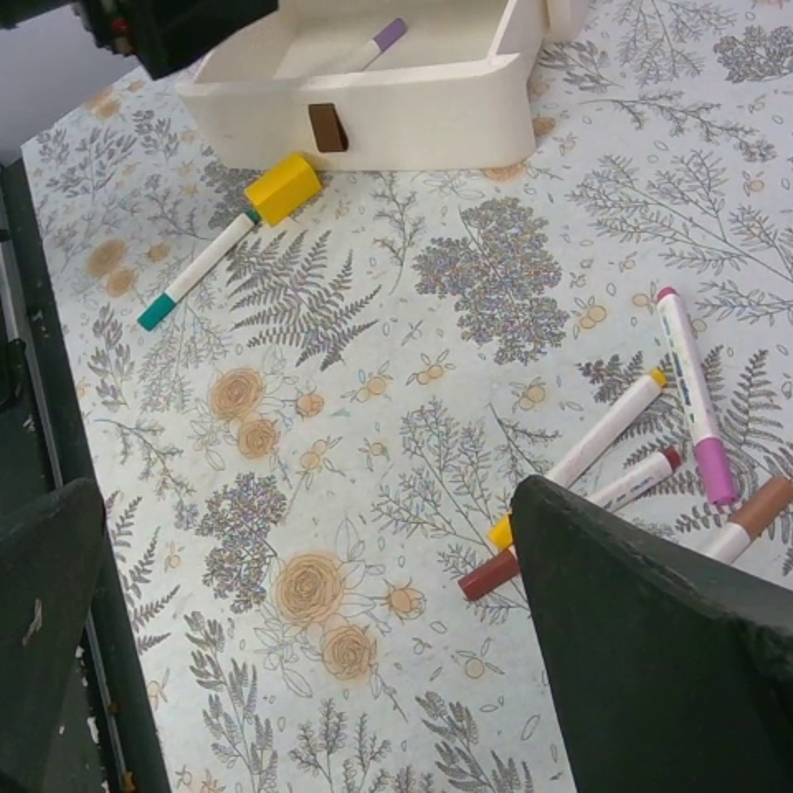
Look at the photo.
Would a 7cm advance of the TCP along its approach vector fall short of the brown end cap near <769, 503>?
Yes.

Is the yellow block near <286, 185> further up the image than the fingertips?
Yes.

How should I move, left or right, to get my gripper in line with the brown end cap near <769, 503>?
right

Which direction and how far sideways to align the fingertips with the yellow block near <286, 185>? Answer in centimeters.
left by 2

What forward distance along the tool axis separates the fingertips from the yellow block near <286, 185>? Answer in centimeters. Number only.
38

